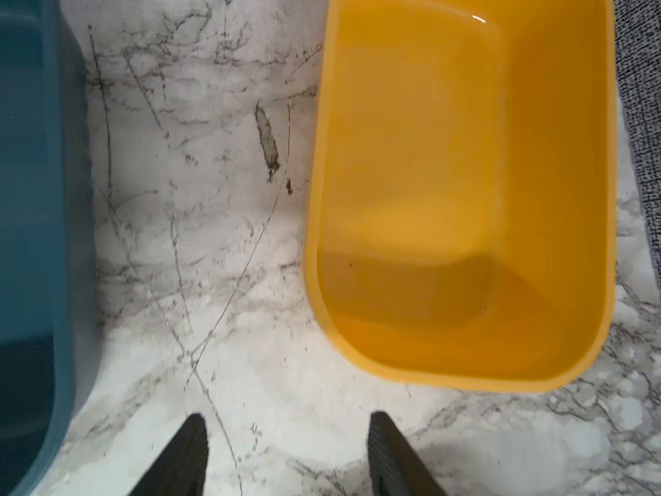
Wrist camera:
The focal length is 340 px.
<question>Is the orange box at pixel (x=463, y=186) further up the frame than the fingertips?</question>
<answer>yes</answer>
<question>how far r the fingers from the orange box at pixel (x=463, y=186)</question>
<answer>20.4 cm</answer>
